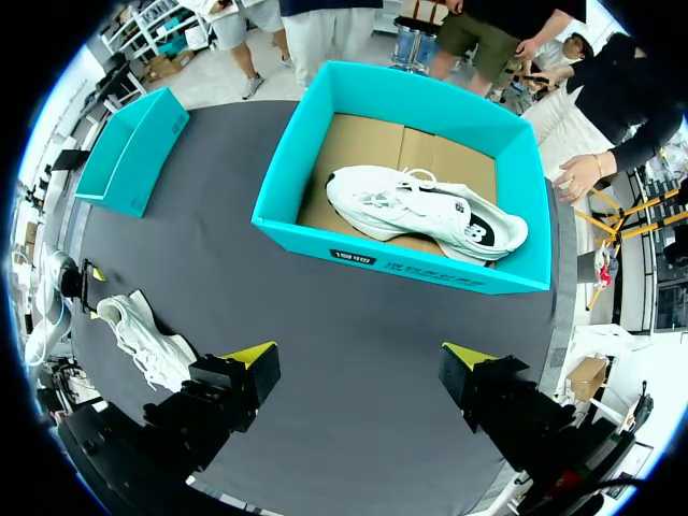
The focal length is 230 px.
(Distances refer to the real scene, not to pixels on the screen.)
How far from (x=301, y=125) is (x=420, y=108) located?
22.1cm

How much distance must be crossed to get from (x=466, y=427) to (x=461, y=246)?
34.7cm

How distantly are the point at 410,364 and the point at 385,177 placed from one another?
0.284m

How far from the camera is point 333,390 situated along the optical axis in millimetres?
321

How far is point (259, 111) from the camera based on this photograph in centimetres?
38.3

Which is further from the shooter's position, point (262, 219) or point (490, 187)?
point (490, 187)

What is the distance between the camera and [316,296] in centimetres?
33.9

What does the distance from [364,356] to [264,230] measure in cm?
23.4

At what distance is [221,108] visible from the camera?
38.3cm

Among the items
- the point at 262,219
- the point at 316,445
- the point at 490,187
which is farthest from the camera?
the point at 490,187

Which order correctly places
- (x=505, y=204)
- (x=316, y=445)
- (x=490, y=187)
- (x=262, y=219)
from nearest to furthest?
(x=262, y=219) < (x=316, y=445) < (x=505, y=204) < (x=490, y=187)

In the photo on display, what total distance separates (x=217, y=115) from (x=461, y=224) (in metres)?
0.583

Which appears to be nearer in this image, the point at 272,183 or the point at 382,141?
the point at 272,183

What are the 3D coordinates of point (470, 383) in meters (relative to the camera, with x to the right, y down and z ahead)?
(0.046, 0.050, 0.078)

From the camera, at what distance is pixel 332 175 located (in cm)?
30.6

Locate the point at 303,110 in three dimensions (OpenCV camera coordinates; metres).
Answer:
(-0.075, -0.202, 0.239)

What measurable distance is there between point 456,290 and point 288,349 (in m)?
0.289

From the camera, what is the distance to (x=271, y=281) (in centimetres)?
33.8

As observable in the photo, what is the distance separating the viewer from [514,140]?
0.310 m

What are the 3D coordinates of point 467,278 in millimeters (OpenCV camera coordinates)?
(134, 18, 263)

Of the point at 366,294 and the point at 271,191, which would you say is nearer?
the point at 271,191

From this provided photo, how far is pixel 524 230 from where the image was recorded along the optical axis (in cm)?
24.4

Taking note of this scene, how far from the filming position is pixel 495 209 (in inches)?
11.04
